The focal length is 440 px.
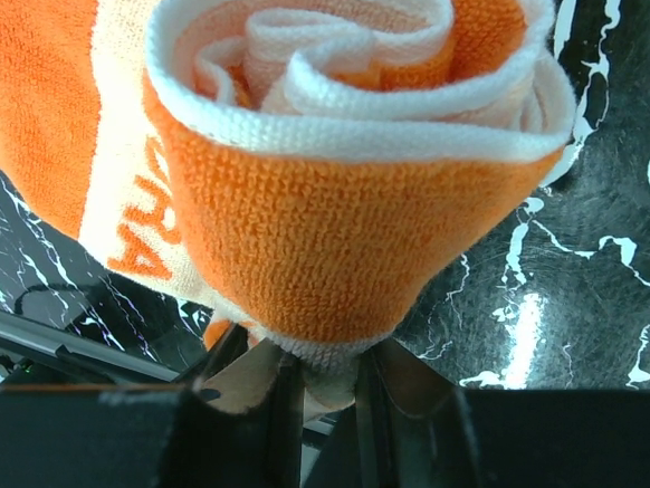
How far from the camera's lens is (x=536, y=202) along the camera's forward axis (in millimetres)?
138

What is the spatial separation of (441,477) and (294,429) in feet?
0.199

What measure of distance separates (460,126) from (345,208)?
0.075ft

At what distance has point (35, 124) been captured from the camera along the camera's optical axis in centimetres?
17.4

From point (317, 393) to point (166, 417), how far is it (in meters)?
0.089

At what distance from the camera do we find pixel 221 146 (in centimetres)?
7.2

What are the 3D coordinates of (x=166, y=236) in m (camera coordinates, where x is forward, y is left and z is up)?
(0.181, 0.065, 0.003)

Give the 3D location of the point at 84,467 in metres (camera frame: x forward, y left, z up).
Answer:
(0.031, 0.017, -0.016)

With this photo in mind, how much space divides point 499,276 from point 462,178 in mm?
97

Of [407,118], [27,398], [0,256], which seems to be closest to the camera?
[27,398]

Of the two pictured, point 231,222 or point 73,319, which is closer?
point 231,222

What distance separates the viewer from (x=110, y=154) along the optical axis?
17.1 cm

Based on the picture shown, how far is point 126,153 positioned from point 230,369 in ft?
0.371

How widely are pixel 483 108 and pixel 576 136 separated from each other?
6.4cm

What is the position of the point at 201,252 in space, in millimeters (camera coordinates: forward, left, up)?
(93, 26, -2)

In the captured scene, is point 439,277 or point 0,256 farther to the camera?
point 0,256

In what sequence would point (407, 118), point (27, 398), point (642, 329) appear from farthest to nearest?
point (642, 329), point (407, 118), point (27, 398)

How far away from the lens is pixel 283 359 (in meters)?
0.097

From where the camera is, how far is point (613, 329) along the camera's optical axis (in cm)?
15.2

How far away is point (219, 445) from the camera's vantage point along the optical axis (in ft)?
0.152

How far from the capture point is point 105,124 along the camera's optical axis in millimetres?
164

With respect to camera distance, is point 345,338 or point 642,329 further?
point 642,329

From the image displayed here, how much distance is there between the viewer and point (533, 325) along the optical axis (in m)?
0.166
